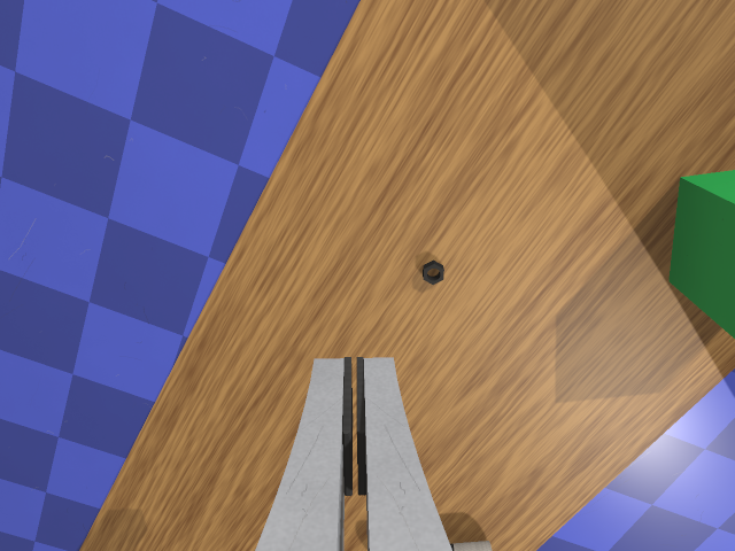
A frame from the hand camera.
Report the distance the nut lies ahead of the fingertips along the gripper's heading.
~0.129 m.
Are you pointing at the nut closely enough that the miss is under 0.02 m?
No.
What is the separation between the fingertips and point [621, 269]?
~0.183 m.
